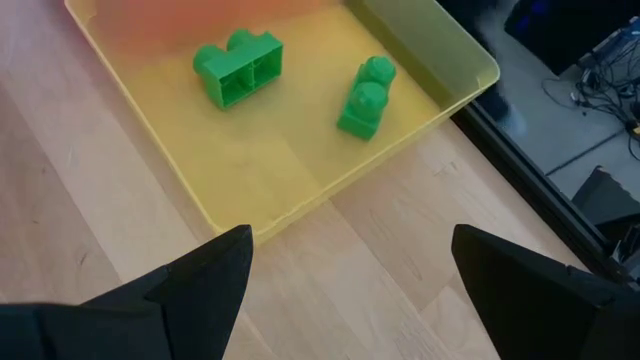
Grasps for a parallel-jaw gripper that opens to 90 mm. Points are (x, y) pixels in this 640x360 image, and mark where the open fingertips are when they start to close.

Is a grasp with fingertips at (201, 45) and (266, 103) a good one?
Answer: Yes

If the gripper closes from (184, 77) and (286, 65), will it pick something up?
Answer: Yes

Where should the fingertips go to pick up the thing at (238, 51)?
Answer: [[189, 58], [279, 87]]

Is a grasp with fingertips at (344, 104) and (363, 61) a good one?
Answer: No

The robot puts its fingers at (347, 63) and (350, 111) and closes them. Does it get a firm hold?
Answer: No

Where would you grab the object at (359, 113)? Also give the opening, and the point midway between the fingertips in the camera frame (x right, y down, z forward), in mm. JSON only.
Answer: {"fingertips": [[329, 106], [387, 130]], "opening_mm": 53, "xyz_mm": [31, -53, 269]}

